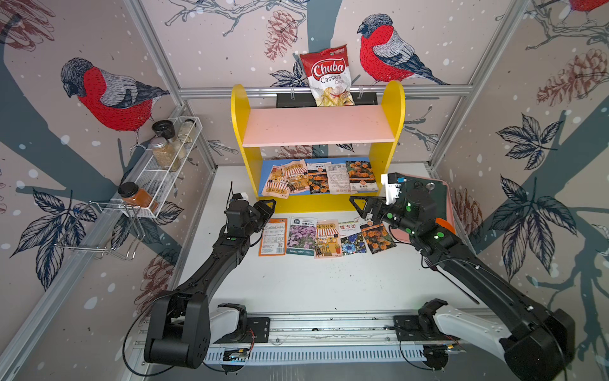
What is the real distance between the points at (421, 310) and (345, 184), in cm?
49.8
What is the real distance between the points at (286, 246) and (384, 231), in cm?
41.5
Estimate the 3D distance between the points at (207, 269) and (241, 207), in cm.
19.8
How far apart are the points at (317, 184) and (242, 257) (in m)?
0.428
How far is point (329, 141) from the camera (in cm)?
73.9
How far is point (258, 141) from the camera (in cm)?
73.6
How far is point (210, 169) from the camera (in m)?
1.260
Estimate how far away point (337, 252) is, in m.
0.920
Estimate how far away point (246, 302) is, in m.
0.808
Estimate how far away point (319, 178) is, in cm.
97.9
